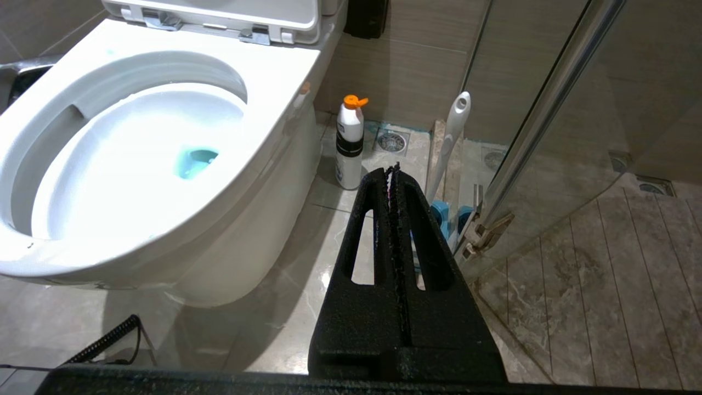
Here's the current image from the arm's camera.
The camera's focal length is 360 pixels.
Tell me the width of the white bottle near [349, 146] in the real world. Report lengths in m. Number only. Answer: 0.064
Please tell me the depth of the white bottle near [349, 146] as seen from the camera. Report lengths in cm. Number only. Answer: 82.3
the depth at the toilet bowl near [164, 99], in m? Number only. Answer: 0.647
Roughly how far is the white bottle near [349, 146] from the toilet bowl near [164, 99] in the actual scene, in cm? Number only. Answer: 38.6
